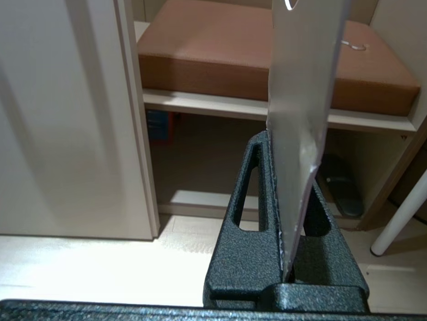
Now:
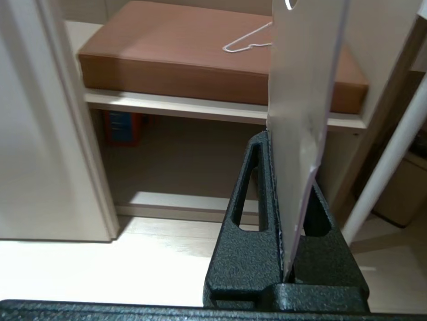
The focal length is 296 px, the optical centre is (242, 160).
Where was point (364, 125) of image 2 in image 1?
[414, 128]
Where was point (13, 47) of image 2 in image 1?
[86, 50]
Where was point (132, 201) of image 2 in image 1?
[172, 200]
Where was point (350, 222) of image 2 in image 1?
[393, 222]
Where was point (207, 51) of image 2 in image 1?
[259, 52]
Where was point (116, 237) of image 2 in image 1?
[157, 236]
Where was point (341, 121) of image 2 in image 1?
[388, 123]
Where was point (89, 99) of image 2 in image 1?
[143, 100]
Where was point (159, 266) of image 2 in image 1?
[202, 264]
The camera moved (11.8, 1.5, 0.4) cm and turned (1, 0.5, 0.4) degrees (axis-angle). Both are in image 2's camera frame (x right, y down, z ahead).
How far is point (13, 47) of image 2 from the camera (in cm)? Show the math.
In image 1: (86, 50)
Lens distortion: small
Corrected for the turn = (86, 50) rotated by (-1, -0.5, -0.4) degrees = (83, 56)
Parallax in x = 83 - 13 = 70 px
Pixels from centre = 83 - 242 = -159 px
Depth = (focal length · move right - pixels from centre · move ahead) / parallax = (296 · 11.8 - (-159) · 0.4) / 70 = (3492.8 - (-63.6)) / 70 = 3556.4 / 70 = 50.8 cm
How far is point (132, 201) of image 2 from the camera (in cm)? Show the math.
In image 1: (172, 200)
Lens distortion: small
Corrected for the turn = (172, 200) rotated by (-1, -0.5, -0.4) degrees = (169, 206)
Parallax in x = 169 - 132 = 37 px
Pixels from centre = 169 - 242 = -73 px
Depth = (focal length · move right - pixels from centre · move ahead) / parallax = (296 · 11.8 - (-73) · 0.4) / 37 = (3492.8 - (-29.2)) / 37 = 3522 / 37 = 95.2 cm
